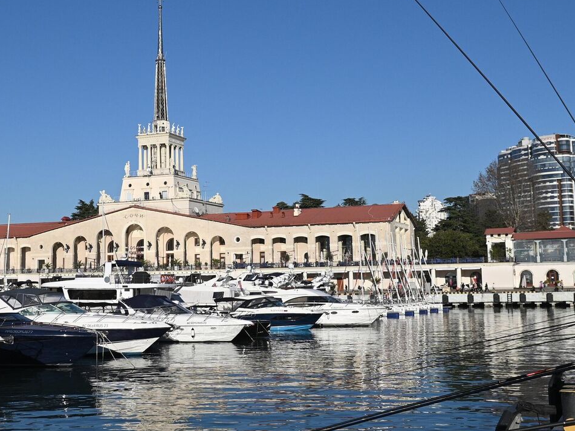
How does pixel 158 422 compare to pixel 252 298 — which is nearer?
pixel 158 422

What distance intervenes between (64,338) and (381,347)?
44.1 feet

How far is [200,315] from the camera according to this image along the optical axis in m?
34.5

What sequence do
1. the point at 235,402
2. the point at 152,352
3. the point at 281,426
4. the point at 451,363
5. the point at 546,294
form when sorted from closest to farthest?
1. the point at 281,426
2. the point at 235,402
3. the point at 451,363
4. the point at 152,352
5. the point at 546,294

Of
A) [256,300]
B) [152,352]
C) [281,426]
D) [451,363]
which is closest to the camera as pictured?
[281,426]

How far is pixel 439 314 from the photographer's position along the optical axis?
5976 cm

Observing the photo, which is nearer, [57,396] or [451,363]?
[57,396]

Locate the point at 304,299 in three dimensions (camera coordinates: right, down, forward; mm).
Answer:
(935, 4820, 46303)

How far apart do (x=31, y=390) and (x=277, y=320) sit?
21.6 meters

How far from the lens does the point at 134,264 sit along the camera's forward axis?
4494 cm

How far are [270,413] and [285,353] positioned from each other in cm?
1448

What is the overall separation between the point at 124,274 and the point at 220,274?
17764mm

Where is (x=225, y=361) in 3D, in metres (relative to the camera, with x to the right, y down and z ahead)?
(-2.07, 4.89, 26.82)

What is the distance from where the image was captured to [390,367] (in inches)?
972

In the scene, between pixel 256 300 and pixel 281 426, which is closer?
pixel 281 426

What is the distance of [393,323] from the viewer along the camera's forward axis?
49087 mm

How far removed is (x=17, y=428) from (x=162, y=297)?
69.2 feet

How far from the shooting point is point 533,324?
4328 centimetres

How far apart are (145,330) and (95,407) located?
11.3 m

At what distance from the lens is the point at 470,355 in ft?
89.3

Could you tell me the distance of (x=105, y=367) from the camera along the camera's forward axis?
25.0 meters

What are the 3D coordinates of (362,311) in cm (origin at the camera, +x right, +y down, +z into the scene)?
(408, 530, 4477)

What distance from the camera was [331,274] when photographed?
79624 millimetres
